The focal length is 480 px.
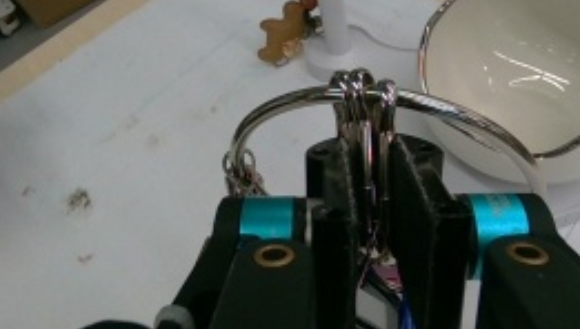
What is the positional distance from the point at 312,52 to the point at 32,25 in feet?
5.680

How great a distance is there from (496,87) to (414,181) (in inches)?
10.34

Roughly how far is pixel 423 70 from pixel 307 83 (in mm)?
142

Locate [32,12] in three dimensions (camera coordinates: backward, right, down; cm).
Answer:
(-172.5, -89.4, -53.1)

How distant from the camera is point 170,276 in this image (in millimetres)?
326

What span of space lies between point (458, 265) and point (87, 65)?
484mm

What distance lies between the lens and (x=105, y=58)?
0.489 metres

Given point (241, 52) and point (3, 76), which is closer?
point (241, 52)

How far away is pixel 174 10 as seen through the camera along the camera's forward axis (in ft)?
1.689

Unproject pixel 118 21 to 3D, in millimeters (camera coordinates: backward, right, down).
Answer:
(-560, -194, -164)

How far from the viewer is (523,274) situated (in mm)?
62

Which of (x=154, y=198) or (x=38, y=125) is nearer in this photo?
(x=154, y=198)

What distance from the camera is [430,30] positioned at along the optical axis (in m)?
0.282

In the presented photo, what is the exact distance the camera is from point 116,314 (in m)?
0.318

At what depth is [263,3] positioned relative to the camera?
0.488 m

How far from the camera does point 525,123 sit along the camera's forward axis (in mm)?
310

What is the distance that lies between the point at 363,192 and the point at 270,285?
0.197 ft

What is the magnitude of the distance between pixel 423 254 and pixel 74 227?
343 millimetres

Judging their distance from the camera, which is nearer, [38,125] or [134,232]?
[134,232]

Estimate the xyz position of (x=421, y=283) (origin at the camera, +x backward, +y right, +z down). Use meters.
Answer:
(-0.083, 0.023, 0.021)

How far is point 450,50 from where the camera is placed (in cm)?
29.6

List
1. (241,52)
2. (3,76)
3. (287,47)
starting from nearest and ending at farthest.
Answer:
(287,47) → (241,52) → (3,76)

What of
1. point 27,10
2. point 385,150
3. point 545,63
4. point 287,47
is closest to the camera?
point 385,150
